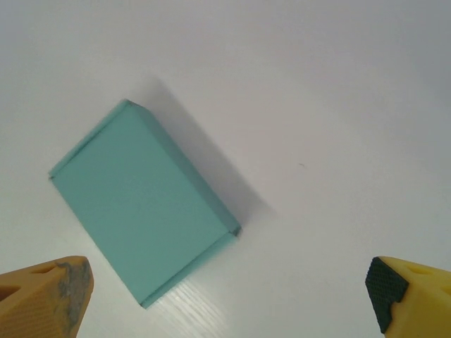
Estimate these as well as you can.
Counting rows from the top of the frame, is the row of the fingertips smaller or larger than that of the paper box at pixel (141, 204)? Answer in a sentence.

The row number is larger for the fingertips.

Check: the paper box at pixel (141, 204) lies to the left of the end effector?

yes

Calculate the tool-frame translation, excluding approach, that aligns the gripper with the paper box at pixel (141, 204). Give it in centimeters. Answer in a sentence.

To line the gripper up with the paper box at pixel (141, 204) in its own frame, it should move 7.2 centimeters to the left and 5.4 centimeters down.

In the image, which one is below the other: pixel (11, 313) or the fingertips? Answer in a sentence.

Pixel (11, 313) appears below the fingertips in the image.

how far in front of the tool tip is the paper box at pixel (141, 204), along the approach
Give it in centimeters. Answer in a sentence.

Counting only the direction the gripper points, the paper box at pixel (141, 204) is ahead of the jaw tips by 12.2 centimeters.

